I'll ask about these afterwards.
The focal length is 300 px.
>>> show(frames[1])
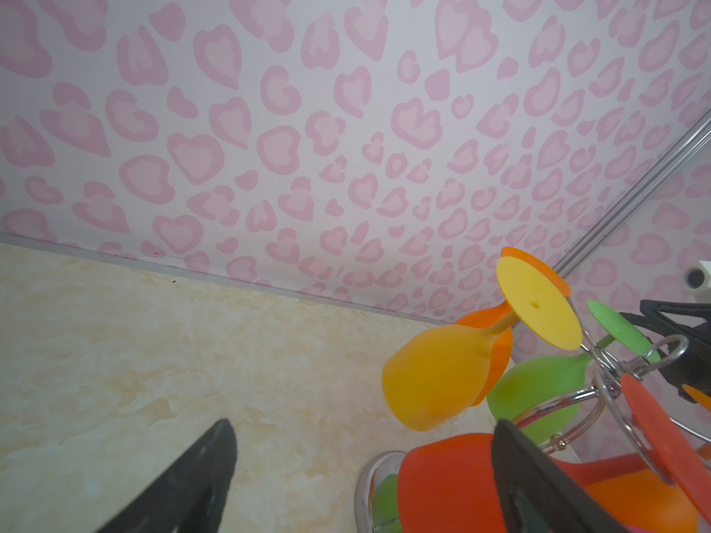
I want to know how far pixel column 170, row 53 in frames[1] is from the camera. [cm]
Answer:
37.0
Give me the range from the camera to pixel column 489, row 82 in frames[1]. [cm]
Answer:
49.4
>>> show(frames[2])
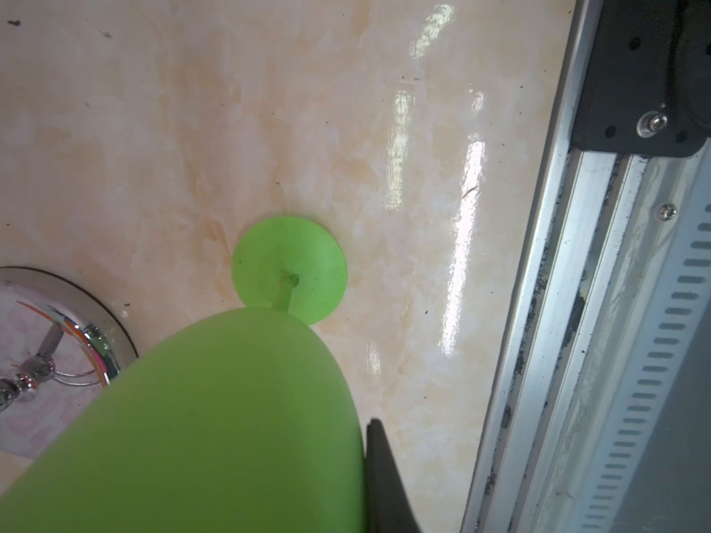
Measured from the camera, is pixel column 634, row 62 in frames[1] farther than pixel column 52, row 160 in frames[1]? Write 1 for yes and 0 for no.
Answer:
1
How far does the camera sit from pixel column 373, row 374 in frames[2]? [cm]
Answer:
22.9
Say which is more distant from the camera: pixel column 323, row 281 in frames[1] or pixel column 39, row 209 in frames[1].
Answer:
pixel column 323, row 281 in frames[1]
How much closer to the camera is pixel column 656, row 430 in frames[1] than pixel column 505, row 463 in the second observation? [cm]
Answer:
9.9
